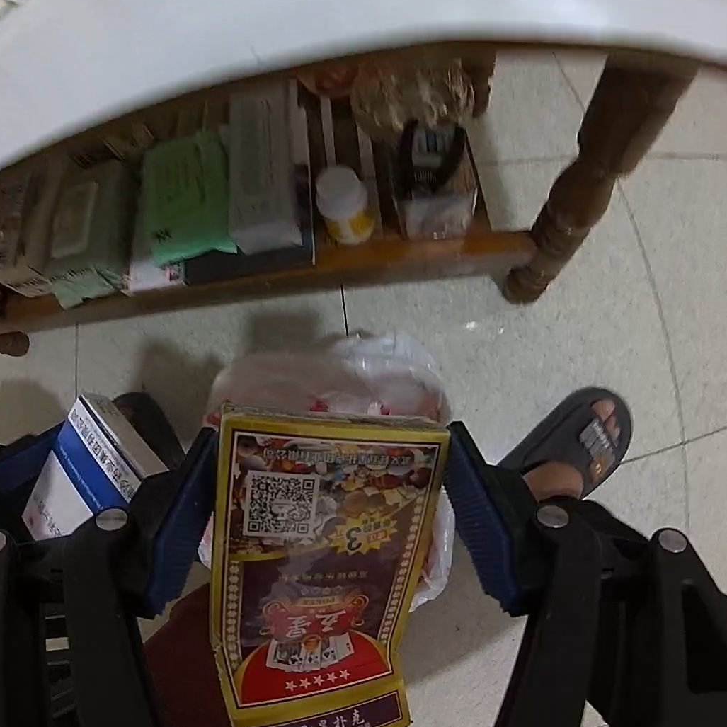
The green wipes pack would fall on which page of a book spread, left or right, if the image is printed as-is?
left
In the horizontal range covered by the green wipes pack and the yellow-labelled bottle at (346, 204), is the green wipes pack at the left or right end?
left
